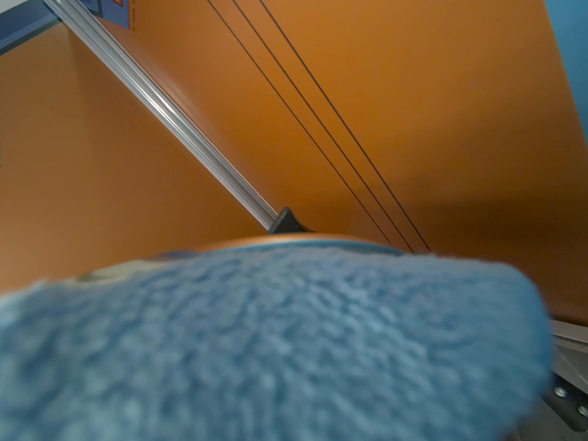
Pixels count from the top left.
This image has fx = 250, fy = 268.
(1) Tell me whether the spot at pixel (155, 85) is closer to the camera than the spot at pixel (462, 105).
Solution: no
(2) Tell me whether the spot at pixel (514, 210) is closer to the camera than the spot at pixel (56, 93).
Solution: yes
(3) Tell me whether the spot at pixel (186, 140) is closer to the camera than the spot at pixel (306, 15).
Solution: no
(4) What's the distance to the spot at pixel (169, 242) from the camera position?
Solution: 61.4 centimetres
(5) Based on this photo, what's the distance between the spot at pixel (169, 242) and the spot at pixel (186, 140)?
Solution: 25.0 centimetres
